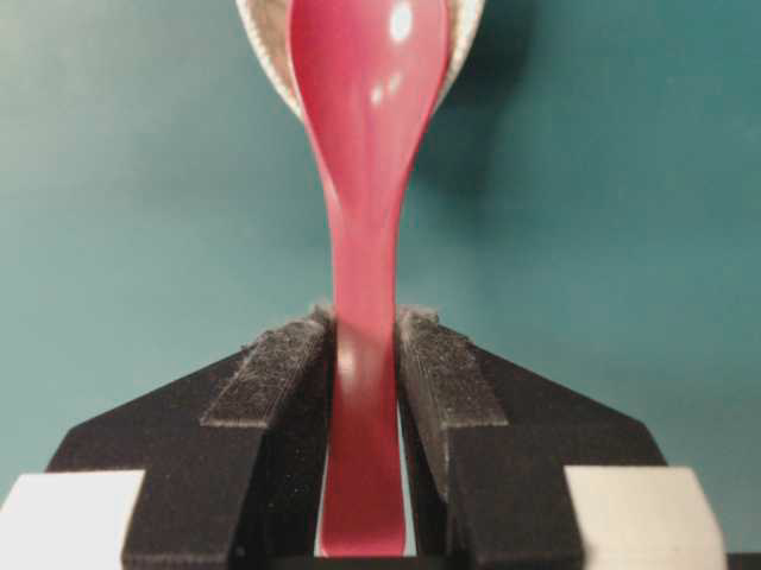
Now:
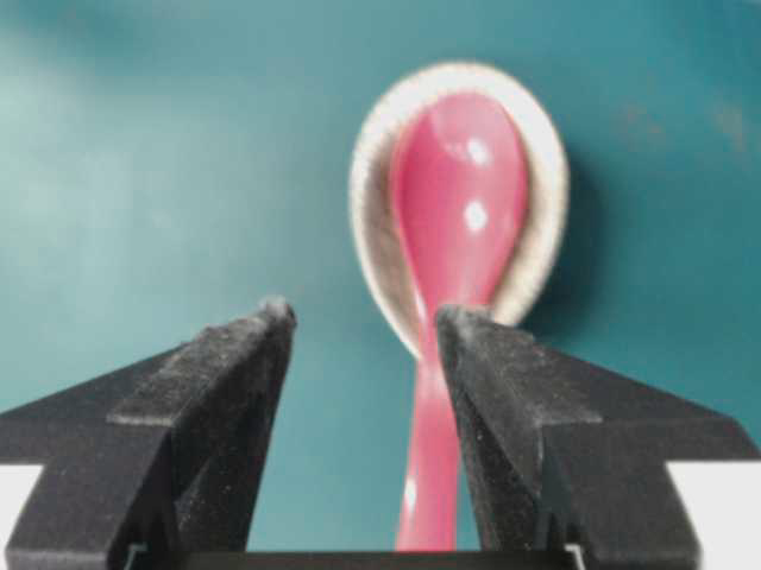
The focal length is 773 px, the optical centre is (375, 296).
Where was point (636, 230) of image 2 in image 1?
out of view
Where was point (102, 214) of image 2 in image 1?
out of view
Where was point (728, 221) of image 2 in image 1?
out of view
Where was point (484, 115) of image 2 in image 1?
out of view
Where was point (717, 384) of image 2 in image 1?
[672, 141]
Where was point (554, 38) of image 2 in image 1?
out of view
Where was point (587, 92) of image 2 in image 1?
out of view
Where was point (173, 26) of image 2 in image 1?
out of view
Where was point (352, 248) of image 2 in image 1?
[243, 36]
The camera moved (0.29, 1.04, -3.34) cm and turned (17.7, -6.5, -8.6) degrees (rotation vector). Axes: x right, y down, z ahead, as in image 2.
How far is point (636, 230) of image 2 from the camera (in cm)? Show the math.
In image 1: out of view, so can't triangulate
Depth ≈ 26.0 cm
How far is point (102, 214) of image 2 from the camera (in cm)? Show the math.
In image 1: out of view, so can't triangulate
Depth ≈ 28.8 cm
